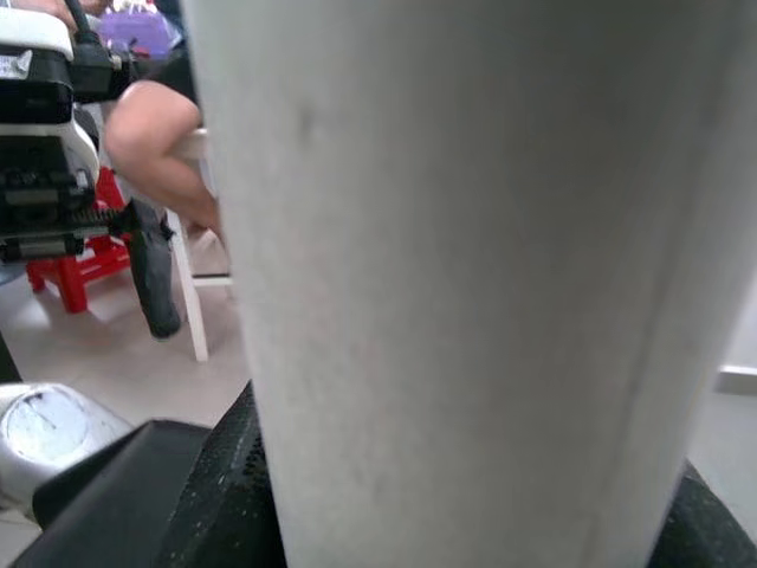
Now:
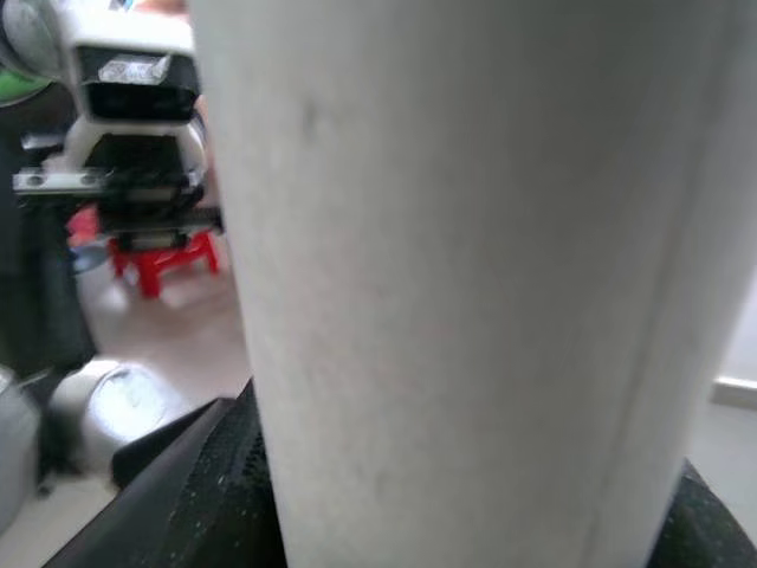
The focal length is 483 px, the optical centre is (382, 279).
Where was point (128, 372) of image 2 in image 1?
[46, 392]
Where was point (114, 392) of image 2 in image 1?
[29, 414]
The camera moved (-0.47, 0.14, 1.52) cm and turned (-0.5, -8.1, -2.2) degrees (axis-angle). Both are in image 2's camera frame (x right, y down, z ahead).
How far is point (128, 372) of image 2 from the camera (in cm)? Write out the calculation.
Same point in image 1: (46, 392)
Lens distortion: small
Without the rotation = (46, 392) rotated by (0.5, 8.1, 2.2) degrees = (136, 368)
Shift in x = 136 - 128 = 8 px, too small to triangulate
Depth by eye: about 33.1 cm
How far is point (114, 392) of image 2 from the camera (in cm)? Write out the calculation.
Same point in image 1: (29, 414)
Lens distortion: small
Without the rotation = (29, 414) rotated by (0.5, 8.1, 2.2) degrees = (121, 387)
Shift in x = 121 - 114 = 7 px, too small to triangulate
Depth by eye: about 32.0 cm
